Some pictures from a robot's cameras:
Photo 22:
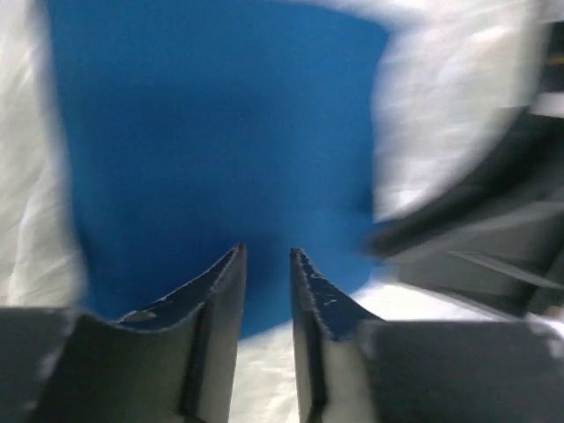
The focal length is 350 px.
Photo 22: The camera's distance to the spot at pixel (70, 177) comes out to 168 mm.
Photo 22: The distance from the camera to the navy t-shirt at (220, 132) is 202 mm.
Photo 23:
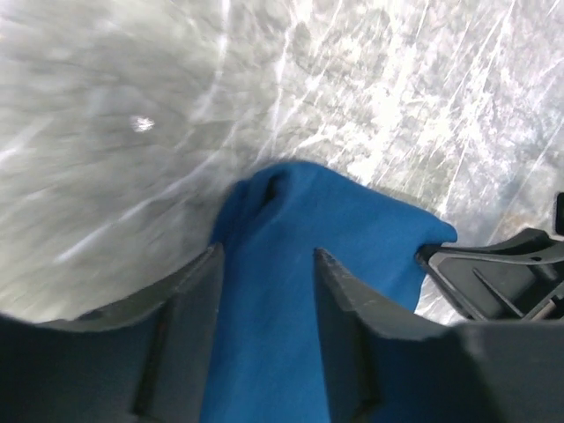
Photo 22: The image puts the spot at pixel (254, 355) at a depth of 273 mm.
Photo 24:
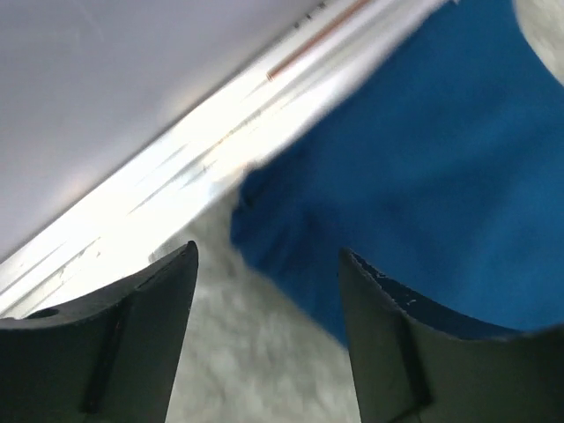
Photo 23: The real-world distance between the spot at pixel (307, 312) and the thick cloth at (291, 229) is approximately 56 mm.
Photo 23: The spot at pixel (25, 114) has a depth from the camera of 120 mm.
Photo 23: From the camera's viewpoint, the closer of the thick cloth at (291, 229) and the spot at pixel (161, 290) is the spot at pixel (161, 290).
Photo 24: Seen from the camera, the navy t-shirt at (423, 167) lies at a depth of 210 mm.
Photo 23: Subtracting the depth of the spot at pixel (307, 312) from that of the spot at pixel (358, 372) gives -152 mm.
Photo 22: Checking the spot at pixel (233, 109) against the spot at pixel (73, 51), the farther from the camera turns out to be the spot at pixel (233, 109).
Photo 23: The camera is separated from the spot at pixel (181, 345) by 91 mm.
